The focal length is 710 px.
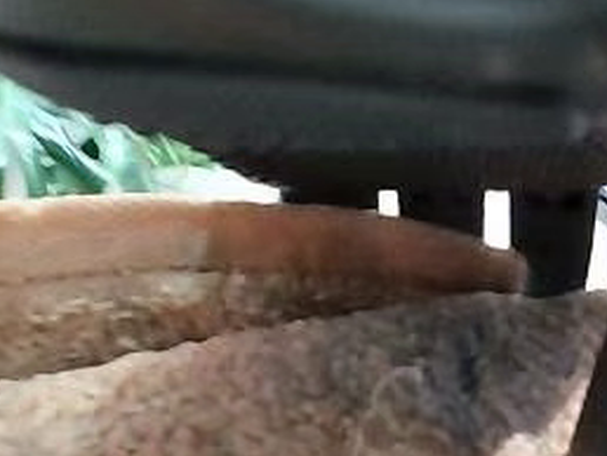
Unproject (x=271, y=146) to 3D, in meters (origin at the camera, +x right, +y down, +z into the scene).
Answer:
(-0.003, -0.008, 0.077)

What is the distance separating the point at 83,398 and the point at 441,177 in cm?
5.5

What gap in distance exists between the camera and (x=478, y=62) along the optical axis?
0.192ft

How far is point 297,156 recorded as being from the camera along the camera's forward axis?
8.7cm

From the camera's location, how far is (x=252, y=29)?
2.45 inches

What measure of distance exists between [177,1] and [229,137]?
14 mm

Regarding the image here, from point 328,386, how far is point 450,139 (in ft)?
0.136

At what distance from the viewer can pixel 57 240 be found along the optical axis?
10.9 cm

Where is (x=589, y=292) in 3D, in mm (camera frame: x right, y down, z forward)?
(39, 8, 96)

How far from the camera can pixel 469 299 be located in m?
0.098

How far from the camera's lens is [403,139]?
0.070m

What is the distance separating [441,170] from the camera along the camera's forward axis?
0.088 metres

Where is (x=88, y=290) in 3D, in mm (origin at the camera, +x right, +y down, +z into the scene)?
(-28, 9, 110)

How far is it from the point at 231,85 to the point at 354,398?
45mm

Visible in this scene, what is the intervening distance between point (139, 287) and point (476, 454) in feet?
0.170

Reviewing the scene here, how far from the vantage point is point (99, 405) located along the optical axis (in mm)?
102

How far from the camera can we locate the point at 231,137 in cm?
7.4
